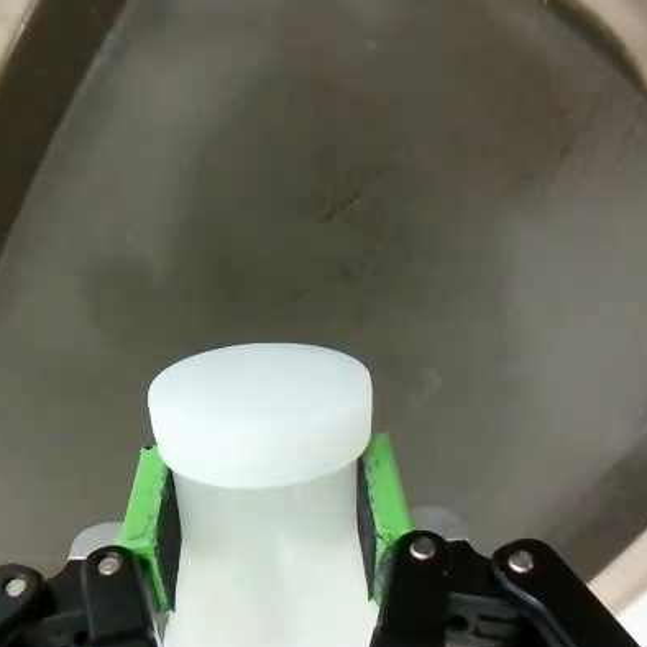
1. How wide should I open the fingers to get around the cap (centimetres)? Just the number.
5.0
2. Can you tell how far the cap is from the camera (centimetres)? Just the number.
12.5
